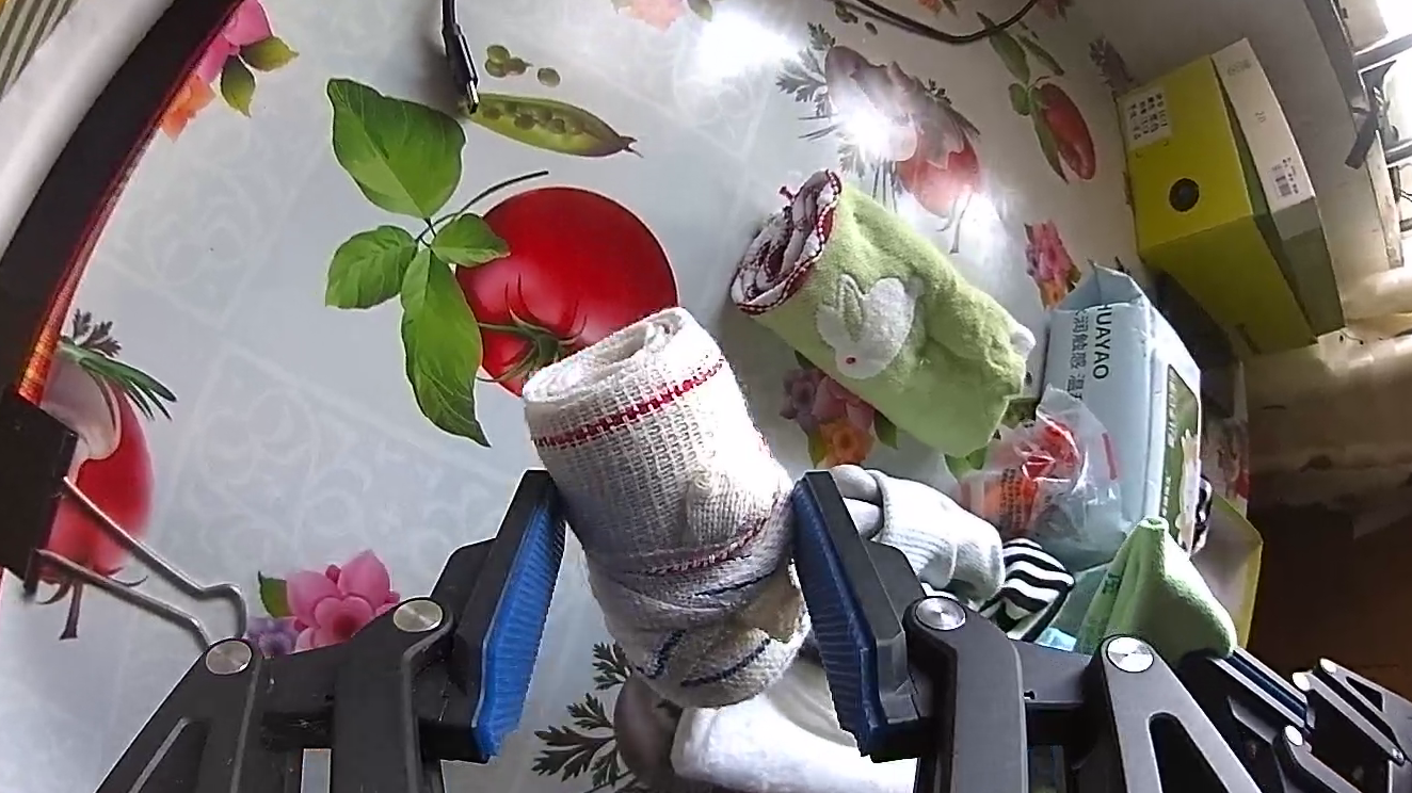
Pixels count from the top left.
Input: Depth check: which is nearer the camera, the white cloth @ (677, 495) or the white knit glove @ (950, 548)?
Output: white cloth
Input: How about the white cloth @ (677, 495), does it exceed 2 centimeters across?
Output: Yes.
